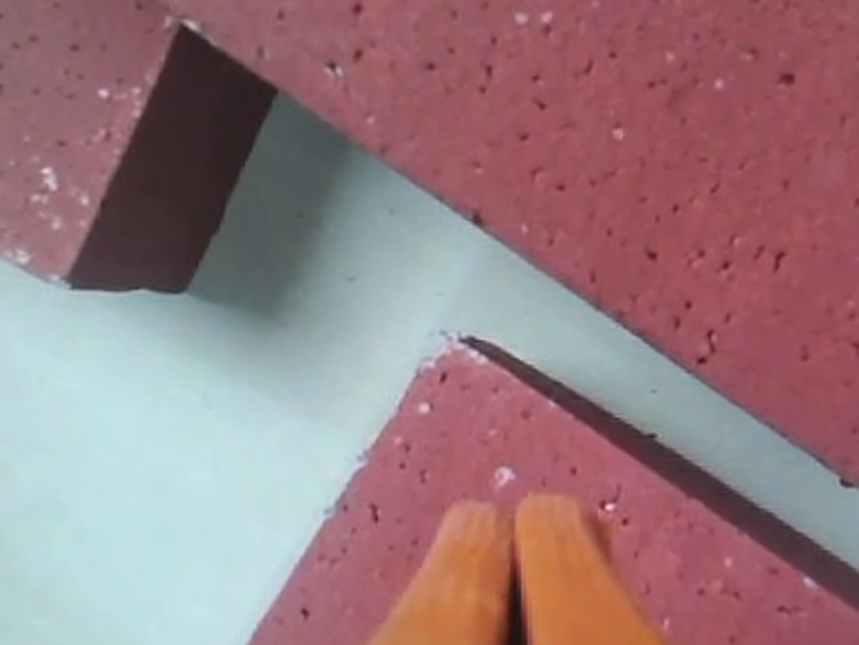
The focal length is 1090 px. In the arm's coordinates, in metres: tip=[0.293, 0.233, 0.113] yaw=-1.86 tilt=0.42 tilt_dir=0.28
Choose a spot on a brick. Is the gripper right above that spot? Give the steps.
Brick: pixel (9, 93)
Spot straight below the gripper: (612, 468)
Error right in the image ≈ -0.121 m
Error up in the image ≈ 0.068 m
Image right, in the arm's axes = (cos(yaw), sin(yaw)) = (cos(-1.86), sin(-1.86)) = (-0.285, -0.958)
Image up, in the arm's axes = (-sin(yaw), cos(yaw)) = (0.958, -0.285)
Move = error right * image right + error up * image up = -0.121 * (-0.285, -0.958) + 0.068 * (0.958, -0.285) = (0.100, 0.097) m
Goal = tip + move = (0.293, 0.233) + (0.100, 0.097) = (0.393, 0.330) m
Distance to move = sqrt(0.100^2 + 0.097^2) = 0.139 m
Lined up (within 0.02 m)? 0.139 >= 0.02, so no
